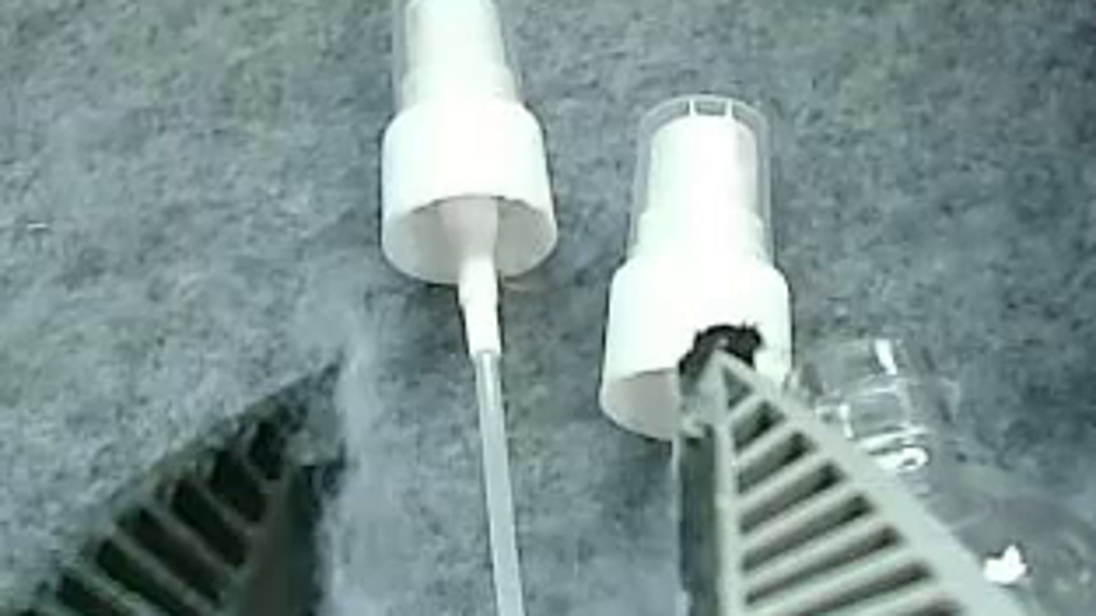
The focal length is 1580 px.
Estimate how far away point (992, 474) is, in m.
0.186
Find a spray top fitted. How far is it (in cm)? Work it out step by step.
Pixel: (698, 271)
Edge pixels: (627, 260), (777, 275)
Apparent size = sqrt((777 - 627)^2 + (275 - 260)^2) = 151 px
Actual size: about 1.8 cm
Depth = focal length * actual size / apparent size = 1580 * 1.8 / 151 = 18.8 cm
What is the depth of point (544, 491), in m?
0.199
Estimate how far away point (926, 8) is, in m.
0.222
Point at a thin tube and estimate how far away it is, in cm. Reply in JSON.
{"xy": [512, 614], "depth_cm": 18.8}
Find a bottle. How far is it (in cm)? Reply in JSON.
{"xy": [870, 386], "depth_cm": 19.2}
